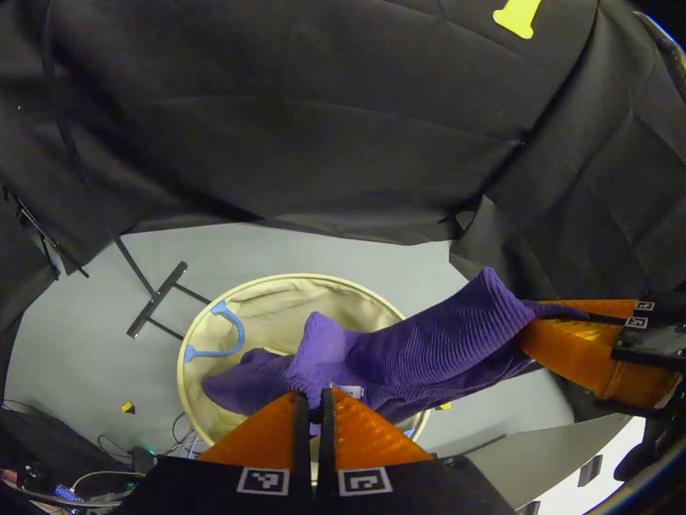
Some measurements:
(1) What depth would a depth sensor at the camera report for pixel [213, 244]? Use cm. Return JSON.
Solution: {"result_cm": 88.4}
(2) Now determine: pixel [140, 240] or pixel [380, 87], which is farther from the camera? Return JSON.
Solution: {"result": "pixel [140, 240]"}
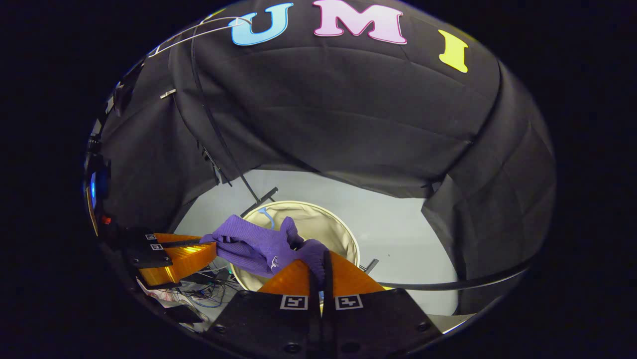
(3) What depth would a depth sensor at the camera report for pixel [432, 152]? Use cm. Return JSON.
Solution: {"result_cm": 68.9}
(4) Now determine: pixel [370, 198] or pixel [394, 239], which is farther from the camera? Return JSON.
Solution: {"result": "pixel [370, 198]"}
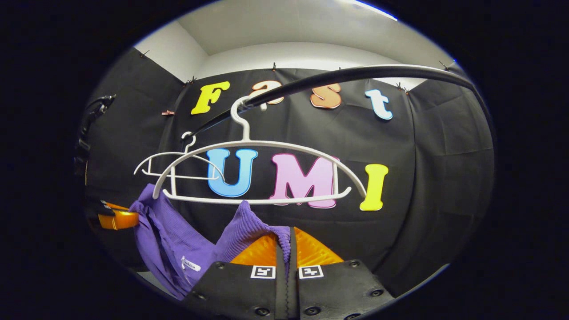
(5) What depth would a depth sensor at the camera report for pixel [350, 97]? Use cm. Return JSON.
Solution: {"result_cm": 75.4}
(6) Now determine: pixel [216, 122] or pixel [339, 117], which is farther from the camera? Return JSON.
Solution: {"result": "pixel [339, 117]"}
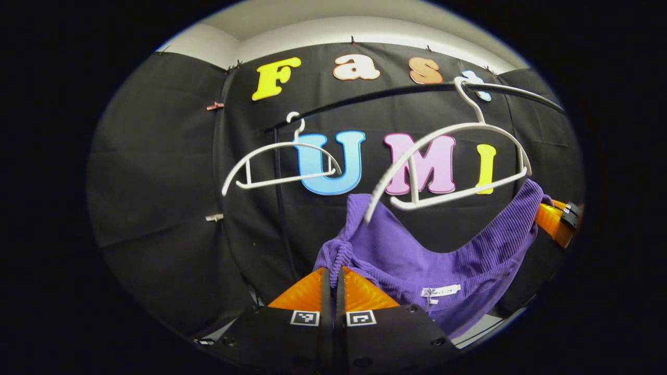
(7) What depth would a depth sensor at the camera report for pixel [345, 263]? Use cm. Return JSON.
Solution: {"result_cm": 13.6}
